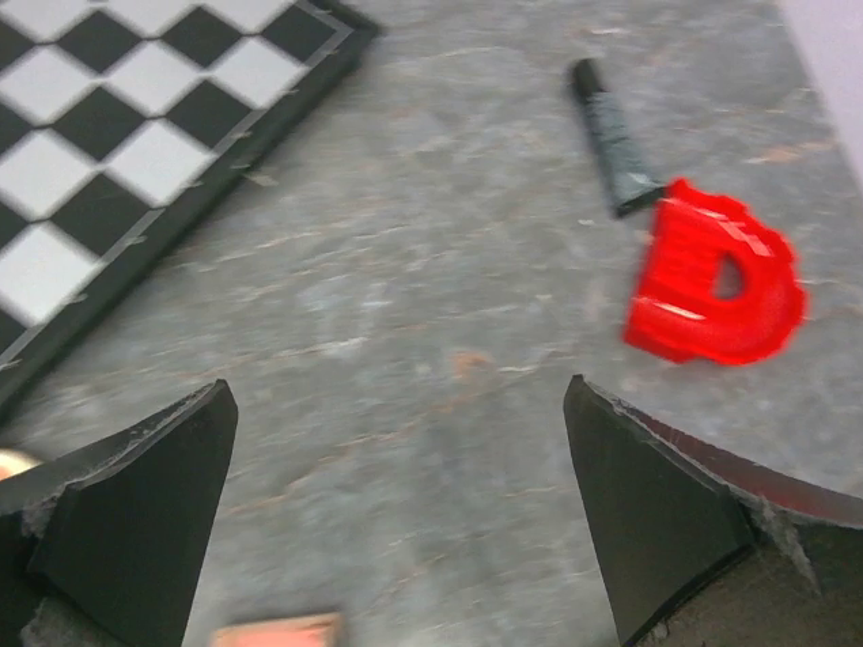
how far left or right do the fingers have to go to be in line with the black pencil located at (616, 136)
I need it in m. That's 0.116 metres to the right.
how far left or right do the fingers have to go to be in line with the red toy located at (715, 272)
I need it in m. That's 0.155 metres to the right.
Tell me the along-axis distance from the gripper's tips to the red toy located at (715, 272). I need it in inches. Estimated 4.8 inches.
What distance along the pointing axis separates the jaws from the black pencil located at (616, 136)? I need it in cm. Looks like 19.9 centimetres.
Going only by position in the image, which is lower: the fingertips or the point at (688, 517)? In the image, the point at (688, 517) appears lower than the fingertips.
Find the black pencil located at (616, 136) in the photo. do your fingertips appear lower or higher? The fingertips are lower in the photo.
